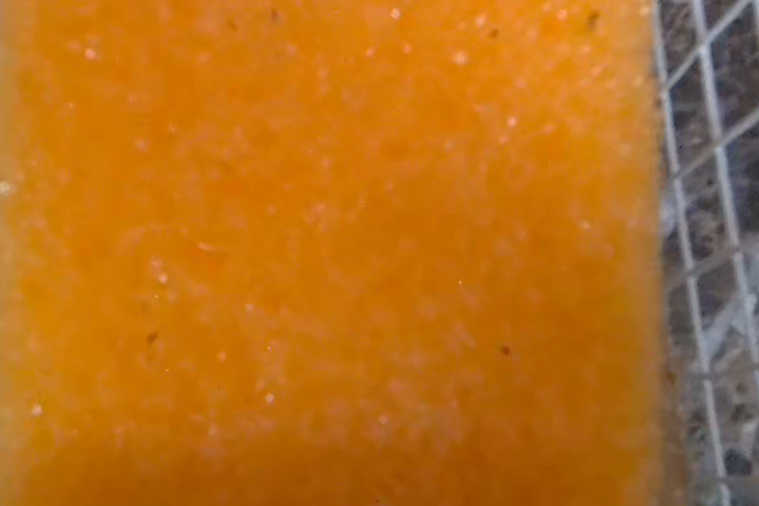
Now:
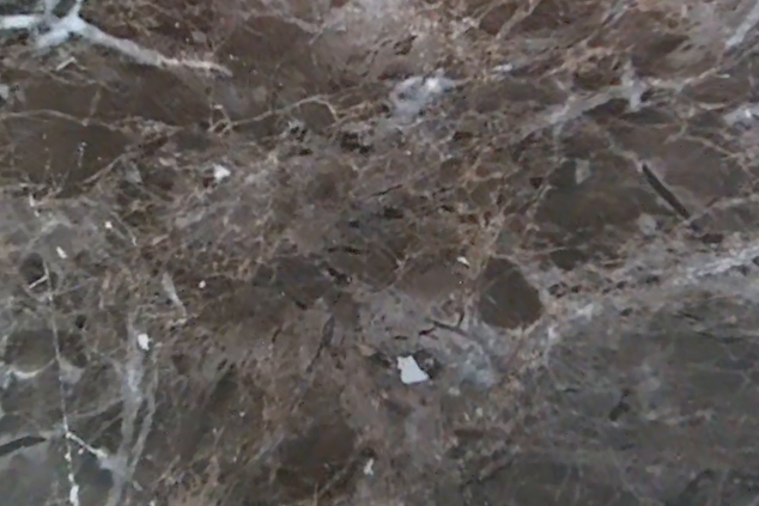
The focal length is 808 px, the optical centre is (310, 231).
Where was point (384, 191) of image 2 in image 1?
out of view
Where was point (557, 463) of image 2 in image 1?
out of view
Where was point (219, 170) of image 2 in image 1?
out of view
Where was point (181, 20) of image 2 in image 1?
out of view
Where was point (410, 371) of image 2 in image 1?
out of view
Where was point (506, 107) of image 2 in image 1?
out of view
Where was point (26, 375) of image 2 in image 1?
out of view
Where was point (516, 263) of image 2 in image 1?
out of view
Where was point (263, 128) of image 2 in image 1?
out of view
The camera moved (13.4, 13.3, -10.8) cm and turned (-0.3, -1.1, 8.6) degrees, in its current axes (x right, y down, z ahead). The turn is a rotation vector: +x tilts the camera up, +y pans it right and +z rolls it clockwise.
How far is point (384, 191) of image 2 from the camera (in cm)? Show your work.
Same point in image 1: out of view, so can't triangulate
Estimated depth ≈ 21.0 cm
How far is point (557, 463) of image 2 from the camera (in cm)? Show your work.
Same point in image 1: out of view, so can't triangulate
Estimated depth ≈ 19.5 cm
